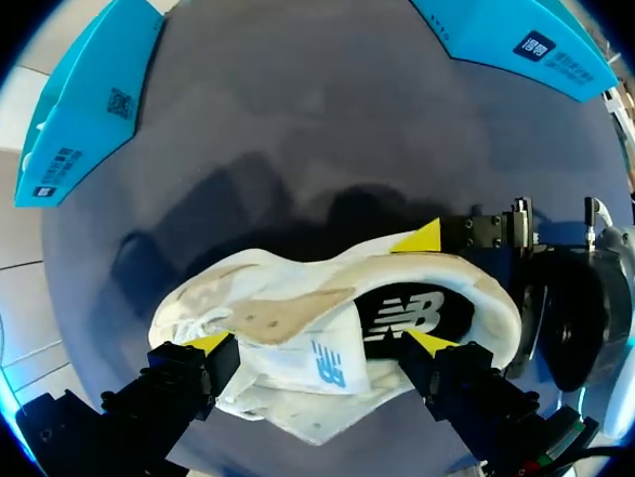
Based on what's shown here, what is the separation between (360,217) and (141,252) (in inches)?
9.95

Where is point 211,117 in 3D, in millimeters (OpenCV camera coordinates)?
(-112, -129, 200)

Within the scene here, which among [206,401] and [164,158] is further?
[164,158]

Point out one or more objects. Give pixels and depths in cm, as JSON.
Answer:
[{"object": "tongue", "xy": [323, 360], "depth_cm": 9.7}]

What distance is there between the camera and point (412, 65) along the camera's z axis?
176 millimetres

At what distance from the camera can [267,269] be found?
150 mm

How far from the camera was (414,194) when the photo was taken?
0.605 ft

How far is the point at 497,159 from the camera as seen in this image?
0.17 m

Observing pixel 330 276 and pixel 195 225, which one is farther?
pixel 195 225

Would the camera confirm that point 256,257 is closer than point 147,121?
Yes

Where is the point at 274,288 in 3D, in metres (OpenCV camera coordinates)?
(-0.025, 0.028, 0.127)

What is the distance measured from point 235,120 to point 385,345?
0.781 ft

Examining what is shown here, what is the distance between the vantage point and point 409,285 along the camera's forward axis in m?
0.15

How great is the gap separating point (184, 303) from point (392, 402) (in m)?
0.23

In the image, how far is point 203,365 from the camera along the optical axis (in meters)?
0.07

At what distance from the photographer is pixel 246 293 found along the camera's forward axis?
142 millimetres

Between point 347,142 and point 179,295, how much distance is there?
0.19m

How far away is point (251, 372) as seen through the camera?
115 millimetres
